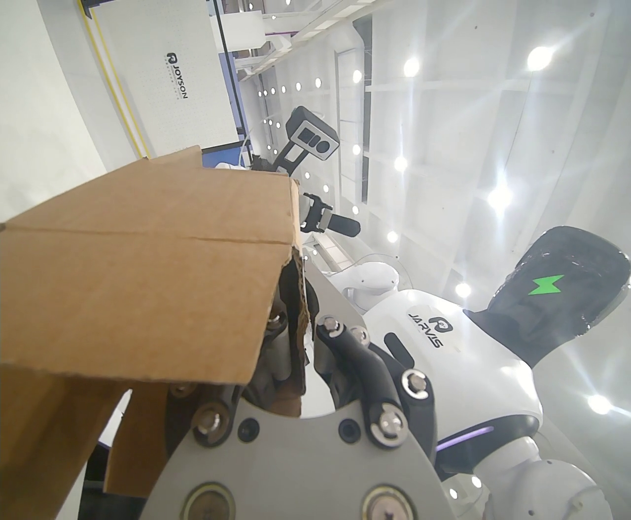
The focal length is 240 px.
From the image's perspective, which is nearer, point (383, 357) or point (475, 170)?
point (383, 357)

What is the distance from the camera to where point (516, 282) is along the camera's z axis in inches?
16.32

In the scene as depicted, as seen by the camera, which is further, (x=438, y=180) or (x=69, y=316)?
(x=438, y=180)

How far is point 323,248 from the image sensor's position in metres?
6.727

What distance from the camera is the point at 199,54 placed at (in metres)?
2.155

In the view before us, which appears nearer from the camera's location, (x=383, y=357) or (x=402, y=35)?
(x=383, y=357)

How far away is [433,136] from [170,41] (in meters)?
4.068

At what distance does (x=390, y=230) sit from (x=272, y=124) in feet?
14.113

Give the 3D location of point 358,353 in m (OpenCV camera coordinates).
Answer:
(0.019, 0.030, 0.079)

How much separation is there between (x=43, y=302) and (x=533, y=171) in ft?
15.806

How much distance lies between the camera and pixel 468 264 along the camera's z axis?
14.424 feet

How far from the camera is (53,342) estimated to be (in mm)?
56

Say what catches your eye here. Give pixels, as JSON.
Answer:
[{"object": "carton", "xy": [147, 286]}]

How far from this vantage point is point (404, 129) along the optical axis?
172.25 inches

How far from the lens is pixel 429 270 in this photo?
492.5cm

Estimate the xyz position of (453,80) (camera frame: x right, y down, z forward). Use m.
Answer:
(2.338, -2.825, 3.406)

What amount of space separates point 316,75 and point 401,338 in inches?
266.31

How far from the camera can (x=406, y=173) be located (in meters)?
4.626
